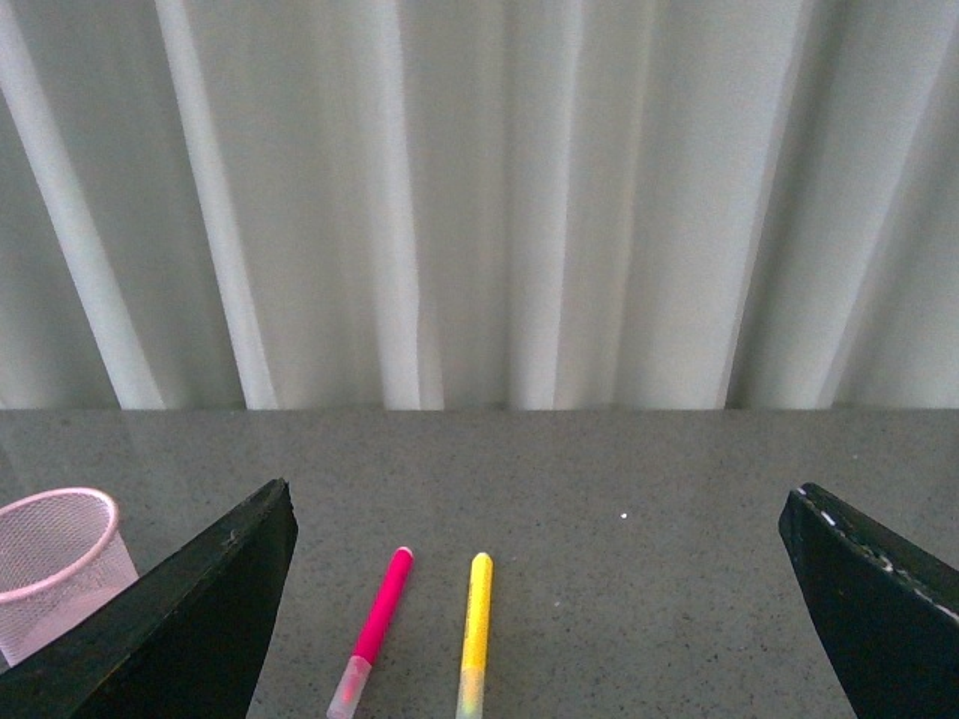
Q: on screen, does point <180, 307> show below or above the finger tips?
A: In the 2D image, point <180, 307> is above the finger tips.
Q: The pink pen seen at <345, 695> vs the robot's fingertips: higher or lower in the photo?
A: In the photo, the pink pen seen at <345, 695> appears lower than the robot's fingertips.
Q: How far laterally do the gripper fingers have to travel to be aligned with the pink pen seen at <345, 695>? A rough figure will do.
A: Probably 9 cm left.
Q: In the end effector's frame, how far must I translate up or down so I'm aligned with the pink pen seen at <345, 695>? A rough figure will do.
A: Shift 28 cm down.
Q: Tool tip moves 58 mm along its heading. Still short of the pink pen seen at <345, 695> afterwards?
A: Yes.
